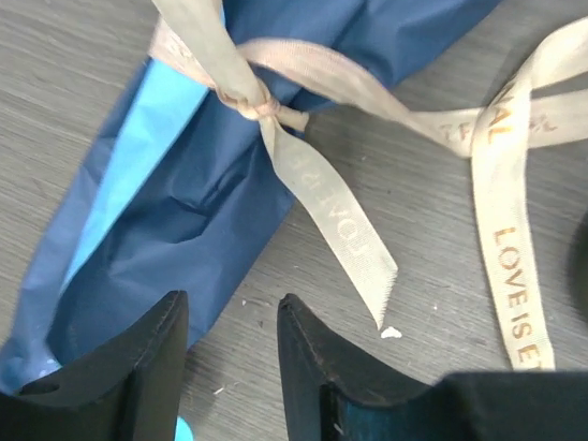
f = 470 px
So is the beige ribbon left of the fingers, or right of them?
right

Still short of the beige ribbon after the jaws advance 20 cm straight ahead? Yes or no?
no

